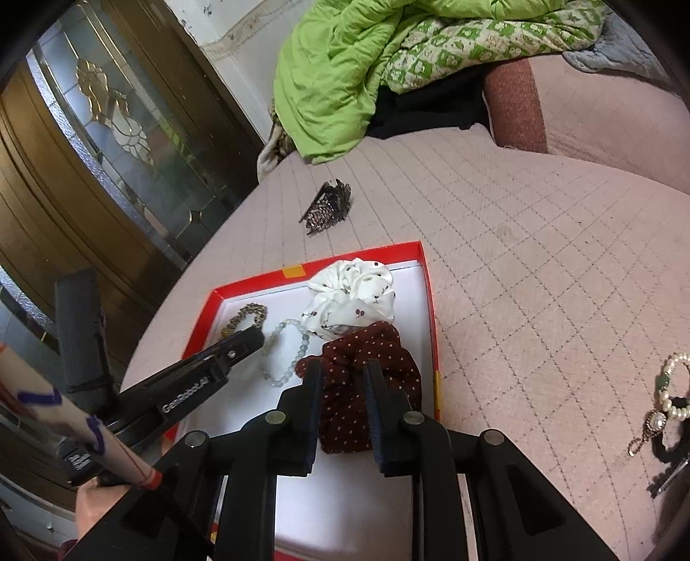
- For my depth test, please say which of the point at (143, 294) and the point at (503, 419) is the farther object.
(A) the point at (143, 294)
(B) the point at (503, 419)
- (A) the point at (143, 294)
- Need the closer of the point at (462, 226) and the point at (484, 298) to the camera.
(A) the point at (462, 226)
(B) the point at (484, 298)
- (B) the point at (484, 298)
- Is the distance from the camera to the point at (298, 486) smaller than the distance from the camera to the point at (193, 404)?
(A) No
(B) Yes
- (A) No
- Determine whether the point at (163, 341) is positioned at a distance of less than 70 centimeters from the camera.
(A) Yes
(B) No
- (A) Yes
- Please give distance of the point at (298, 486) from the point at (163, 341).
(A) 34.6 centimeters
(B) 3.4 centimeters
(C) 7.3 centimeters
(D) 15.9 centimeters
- (A) 34.6 centimeters
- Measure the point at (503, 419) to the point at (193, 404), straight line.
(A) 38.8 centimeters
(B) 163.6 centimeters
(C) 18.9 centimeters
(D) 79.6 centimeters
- (C) 18.9 centimeters
